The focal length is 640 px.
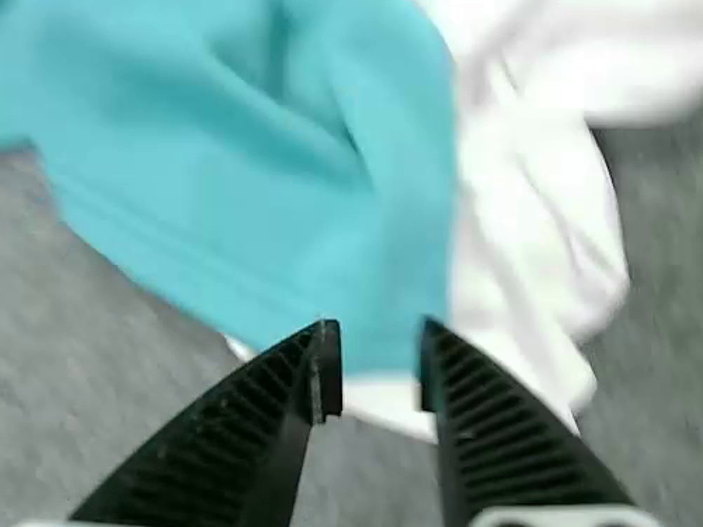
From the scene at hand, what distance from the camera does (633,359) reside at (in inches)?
9.06

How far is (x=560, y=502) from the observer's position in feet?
0.274

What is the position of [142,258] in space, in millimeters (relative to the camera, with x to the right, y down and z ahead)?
(-72, -2, 222)

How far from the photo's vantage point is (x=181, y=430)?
9.8cm

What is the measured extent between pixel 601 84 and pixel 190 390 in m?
0.179

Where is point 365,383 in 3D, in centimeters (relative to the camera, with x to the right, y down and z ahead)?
(0.5, 4.2, 22.8)

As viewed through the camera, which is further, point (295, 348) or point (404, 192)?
point (404, 192)

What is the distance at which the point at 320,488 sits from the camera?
239mm

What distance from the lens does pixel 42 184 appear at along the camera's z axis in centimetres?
22.6

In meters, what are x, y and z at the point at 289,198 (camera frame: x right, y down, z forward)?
(-0.021, -0.022, 0.218)

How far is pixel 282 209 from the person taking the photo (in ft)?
0.715

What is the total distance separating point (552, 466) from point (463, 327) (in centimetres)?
13.4

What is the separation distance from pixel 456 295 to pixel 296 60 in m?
0.098

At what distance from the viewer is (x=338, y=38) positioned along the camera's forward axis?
0.208 meters

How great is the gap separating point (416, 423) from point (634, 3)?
16.1 centimetres

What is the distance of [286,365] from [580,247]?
0.464 ft

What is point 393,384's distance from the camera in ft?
0.750

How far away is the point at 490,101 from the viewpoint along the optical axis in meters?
0.215

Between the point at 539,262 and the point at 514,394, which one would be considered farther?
the point at 539,262

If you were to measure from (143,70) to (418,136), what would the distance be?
0.304ft
